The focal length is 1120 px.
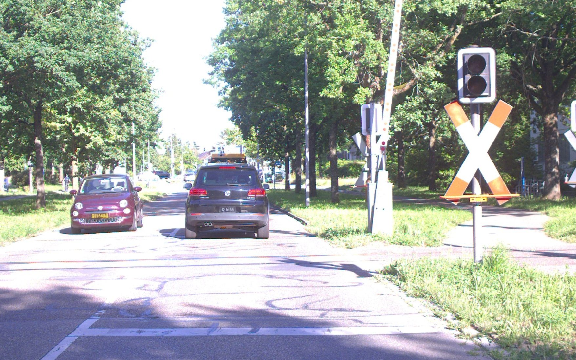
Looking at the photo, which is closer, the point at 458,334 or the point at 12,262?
the point at 458,334

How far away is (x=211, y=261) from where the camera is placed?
18433mm

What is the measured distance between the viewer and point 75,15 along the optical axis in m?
34.7

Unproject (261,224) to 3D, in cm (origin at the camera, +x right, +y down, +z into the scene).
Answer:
(-55, 92, 2348)

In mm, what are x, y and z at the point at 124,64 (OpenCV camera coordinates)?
(-5110, -3611, 35128)

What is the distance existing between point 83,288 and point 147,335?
4.58m

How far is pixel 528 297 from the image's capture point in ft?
36.5

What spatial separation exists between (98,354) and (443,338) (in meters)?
3.02

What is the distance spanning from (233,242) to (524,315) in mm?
12948

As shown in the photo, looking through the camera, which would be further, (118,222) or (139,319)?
(118,222)

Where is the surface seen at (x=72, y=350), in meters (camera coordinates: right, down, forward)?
(-1.78, 1.40, 9.25)

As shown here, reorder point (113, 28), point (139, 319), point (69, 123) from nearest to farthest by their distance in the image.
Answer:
1. point (139, 319)
2. point (113, 28)
3. point (69, 123)

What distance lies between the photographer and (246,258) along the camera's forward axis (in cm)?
1882

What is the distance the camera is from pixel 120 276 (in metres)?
16.0

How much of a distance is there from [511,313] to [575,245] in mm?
10895

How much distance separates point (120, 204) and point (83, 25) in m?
8.28

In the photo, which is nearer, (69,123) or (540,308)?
(540,308)

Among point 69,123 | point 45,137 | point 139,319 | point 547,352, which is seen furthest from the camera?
point 69,123

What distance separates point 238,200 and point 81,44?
12.3 m

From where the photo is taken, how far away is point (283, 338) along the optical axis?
994 centimetres

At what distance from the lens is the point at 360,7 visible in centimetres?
3134

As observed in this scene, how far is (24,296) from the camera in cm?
1372

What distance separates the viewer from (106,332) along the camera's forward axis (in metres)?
10.3
